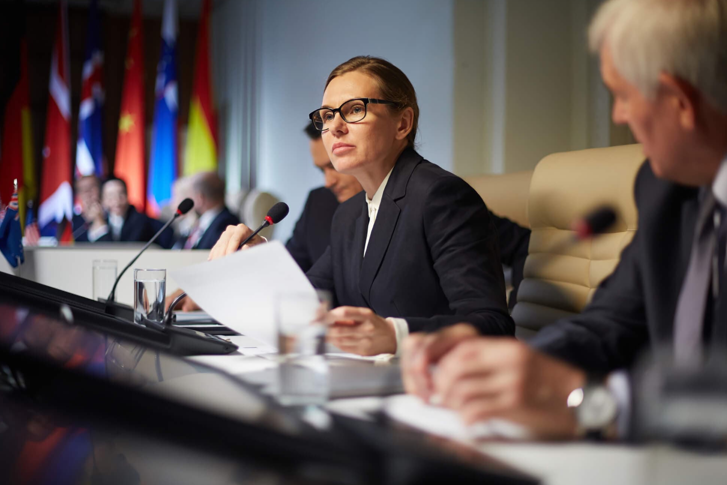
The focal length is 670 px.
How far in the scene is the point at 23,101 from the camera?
19.7 feet

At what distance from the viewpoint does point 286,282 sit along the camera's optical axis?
1003 mm

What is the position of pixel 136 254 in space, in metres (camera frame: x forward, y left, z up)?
(2.87, 0.98, -0.05)

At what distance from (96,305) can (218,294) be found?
1.23 feet

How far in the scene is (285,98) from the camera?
6653 millimetres

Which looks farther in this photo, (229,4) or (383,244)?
(229,4)

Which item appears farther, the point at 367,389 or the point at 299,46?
the point at 299,46

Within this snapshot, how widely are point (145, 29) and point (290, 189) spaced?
12.4 ft

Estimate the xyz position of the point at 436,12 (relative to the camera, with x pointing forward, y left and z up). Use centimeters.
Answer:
(384, -42, 132)

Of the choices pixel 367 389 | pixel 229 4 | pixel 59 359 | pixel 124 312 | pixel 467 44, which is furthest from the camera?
pixel 229 4

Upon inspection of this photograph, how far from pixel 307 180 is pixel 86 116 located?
225cm

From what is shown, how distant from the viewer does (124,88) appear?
6.90 metres

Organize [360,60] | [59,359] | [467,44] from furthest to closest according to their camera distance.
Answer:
[467,44], [360,60], [59,359]

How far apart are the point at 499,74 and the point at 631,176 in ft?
6.76

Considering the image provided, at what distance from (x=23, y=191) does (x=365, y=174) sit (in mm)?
4462

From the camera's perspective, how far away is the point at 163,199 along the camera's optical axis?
6.77 metres

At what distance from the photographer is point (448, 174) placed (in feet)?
4.97

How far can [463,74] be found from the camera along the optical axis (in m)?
3.60

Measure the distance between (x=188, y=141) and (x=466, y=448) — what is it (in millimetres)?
6828

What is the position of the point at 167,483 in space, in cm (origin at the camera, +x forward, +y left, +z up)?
(55, 16, -20)

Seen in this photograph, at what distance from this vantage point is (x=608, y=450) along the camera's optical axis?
0.52m

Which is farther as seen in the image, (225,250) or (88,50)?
(88,50)

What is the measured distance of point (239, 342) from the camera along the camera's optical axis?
4.07ft
